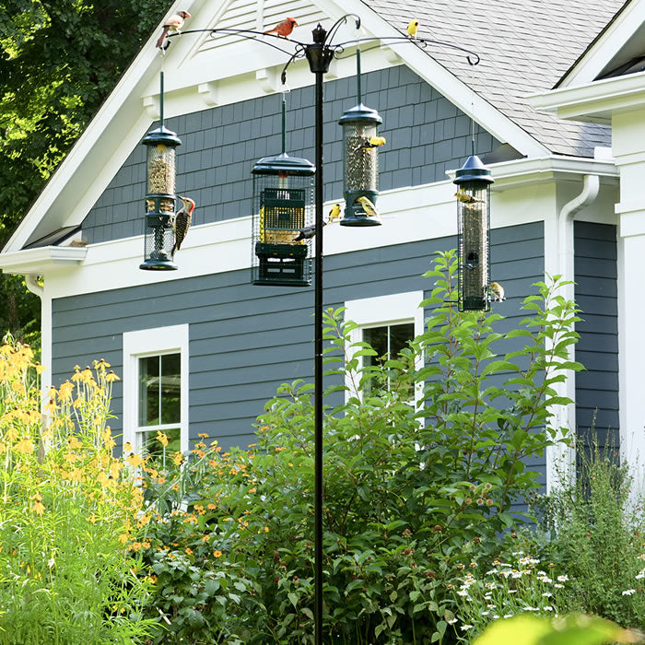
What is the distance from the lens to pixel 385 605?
42.3 ft

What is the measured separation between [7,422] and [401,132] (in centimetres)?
775

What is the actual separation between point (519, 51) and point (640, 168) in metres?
5.08

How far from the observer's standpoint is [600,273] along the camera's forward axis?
1725 centimetres

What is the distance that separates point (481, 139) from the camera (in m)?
18.0

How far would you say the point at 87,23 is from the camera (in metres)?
35.2

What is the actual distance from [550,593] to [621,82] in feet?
15.3

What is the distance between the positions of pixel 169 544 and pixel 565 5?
1007cm

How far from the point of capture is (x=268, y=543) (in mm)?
13359

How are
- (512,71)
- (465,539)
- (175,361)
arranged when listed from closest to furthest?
(465,539) → (512,71) → (175,361)

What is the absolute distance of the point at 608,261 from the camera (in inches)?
685

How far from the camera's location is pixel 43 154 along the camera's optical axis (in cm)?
3494

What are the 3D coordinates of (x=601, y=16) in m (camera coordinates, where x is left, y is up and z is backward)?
(-2.78, 3.06, -23.19)

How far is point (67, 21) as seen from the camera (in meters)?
34.0

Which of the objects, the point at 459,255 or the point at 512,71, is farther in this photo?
the point at 512,71

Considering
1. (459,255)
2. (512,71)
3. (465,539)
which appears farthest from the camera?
(512,71)

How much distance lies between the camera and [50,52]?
34469 millimetres

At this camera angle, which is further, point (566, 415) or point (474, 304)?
point (566, 415)

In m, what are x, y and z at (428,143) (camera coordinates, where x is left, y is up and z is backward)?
(-0.85, 1.44, -18.72)

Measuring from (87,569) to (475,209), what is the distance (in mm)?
3905

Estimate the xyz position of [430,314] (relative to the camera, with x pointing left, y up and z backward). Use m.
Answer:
(-0.84, 0.06, -17.92)

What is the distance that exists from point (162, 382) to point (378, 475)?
9305mm

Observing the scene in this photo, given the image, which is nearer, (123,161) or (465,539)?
(465,539)
